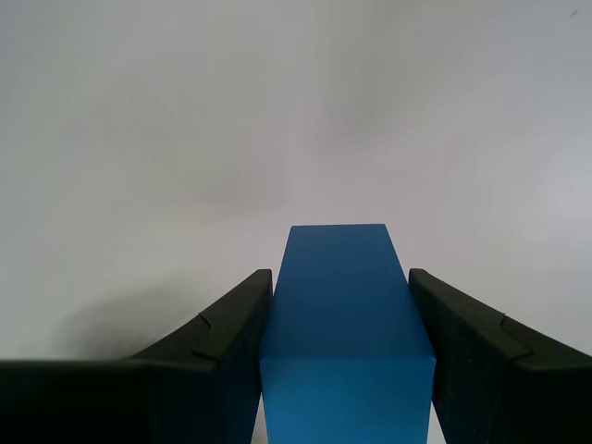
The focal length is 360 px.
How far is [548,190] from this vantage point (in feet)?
0.896

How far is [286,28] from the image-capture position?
26.0 cm

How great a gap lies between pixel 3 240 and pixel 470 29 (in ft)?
1.355

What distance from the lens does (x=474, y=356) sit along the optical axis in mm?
67

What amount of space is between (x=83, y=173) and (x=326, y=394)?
29.2 centimetres

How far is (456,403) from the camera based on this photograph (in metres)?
0.074

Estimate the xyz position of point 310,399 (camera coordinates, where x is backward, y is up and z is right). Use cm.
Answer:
(-8.3, -4.1, 0.3)

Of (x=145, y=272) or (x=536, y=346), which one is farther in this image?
(x=145, y=272)

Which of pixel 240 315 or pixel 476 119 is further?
pixel 476 119

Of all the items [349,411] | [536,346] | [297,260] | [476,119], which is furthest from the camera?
[476,119]

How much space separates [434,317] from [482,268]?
23.9 cm

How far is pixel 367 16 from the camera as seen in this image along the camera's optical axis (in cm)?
25.4

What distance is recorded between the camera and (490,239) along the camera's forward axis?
283 mm

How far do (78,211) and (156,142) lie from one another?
0.093m

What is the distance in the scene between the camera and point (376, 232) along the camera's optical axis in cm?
13.7

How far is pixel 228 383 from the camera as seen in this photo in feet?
0.200

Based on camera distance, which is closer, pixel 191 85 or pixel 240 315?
pixel 240 315

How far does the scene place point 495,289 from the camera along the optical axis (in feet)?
0.958

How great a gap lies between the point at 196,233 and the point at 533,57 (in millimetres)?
282

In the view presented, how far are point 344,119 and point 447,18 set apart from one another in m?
0.097

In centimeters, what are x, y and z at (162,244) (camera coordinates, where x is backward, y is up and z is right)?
(-30.5, -2.0, -11.2)

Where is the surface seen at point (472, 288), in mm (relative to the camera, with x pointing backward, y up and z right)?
(-293, -54, 143)

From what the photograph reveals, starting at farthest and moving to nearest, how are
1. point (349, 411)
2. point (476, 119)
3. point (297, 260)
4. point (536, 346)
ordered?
1. point (476, 119)
2. point (297, 260)
3. point (349, 411)
4. point (536, 346)
